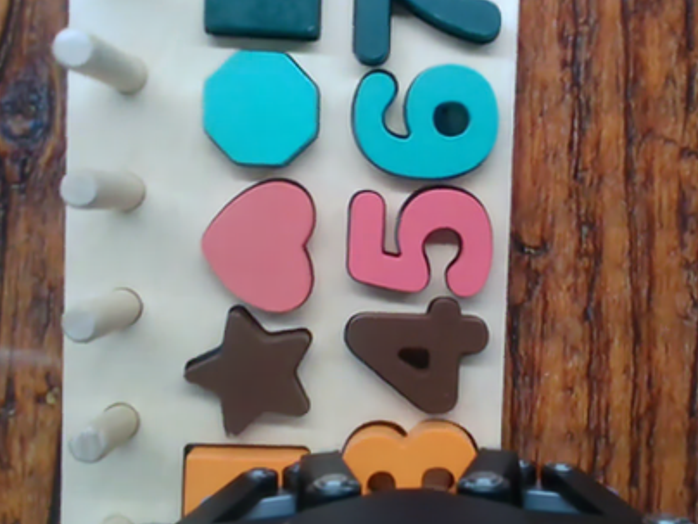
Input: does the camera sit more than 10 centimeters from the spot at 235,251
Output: Yes.
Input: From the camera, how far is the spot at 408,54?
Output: 24.8 centimeters.
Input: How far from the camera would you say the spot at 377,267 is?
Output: 25.0 centimeters.
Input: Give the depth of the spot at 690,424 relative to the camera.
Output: 26.3 centimeters.
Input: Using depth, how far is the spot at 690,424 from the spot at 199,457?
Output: 16.6 centimeters.
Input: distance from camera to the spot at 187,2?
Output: 25.4 centimeters.
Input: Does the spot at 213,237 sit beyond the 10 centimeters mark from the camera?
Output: Yes.
